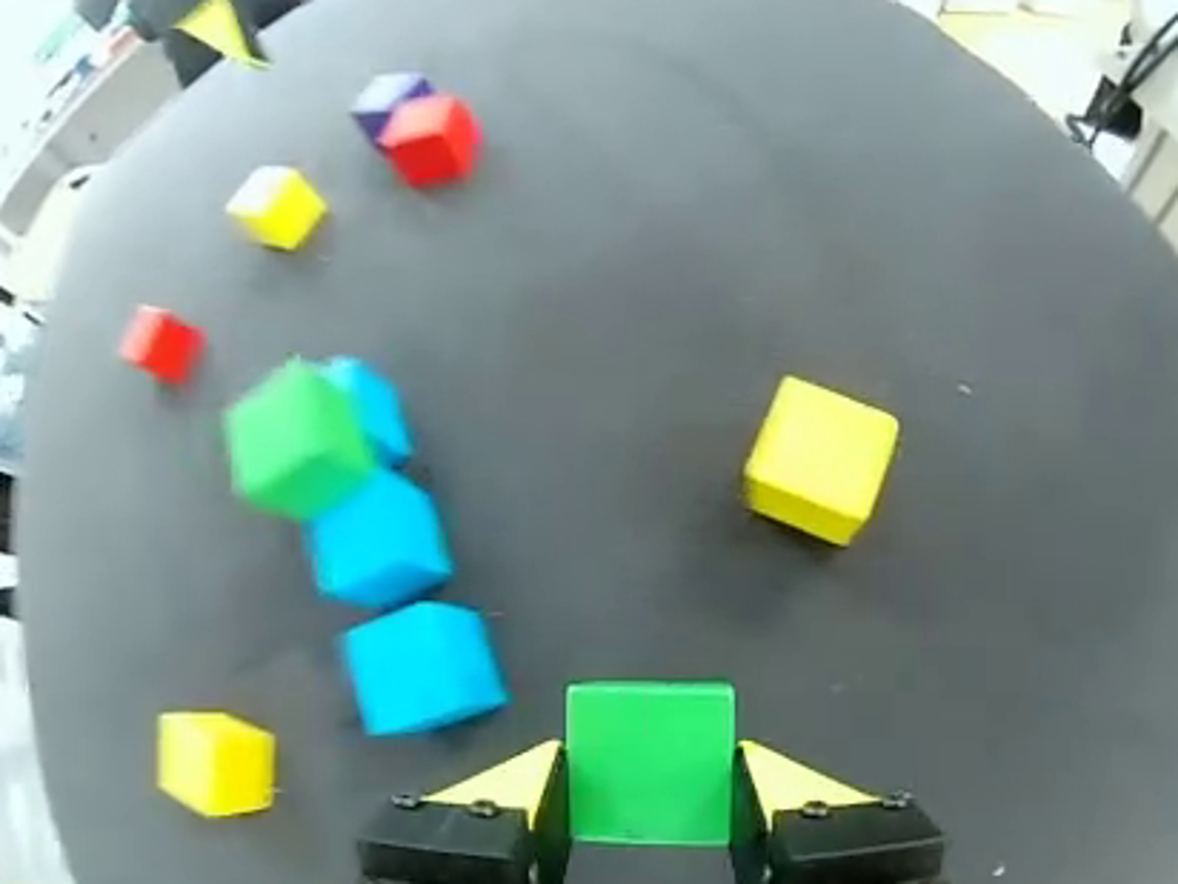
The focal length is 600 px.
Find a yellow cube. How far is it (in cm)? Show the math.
Pixel: (822, 453)
Opposite edges: (759, 439), (879, 485)
Size in the image = √((879 - 759)² + (485 - 439)²) = 129 px
True size ≈ 3.2 cm
Distance = focal length × true size / size in the image = 600 × 3.2 / 129 = 14.9 cm
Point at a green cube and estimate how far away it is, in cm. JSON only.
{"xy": [650, 745], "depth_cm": 10.0}
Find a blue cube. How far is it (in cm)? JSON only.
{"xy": [427, 673], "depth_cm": 14.8}
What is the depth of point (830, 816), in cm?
7.6
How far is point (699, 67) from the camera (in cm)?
23.0
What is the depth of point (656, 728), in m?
0.10
